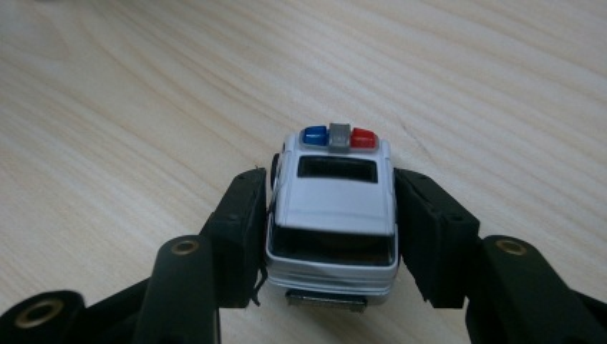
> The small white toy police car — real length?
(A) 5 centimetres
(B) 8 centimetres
(A)
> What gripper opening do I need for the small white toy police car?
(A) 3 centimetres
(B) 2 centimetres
(A)
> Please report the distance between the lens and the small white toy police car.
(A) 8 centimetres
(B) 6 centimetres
(A)
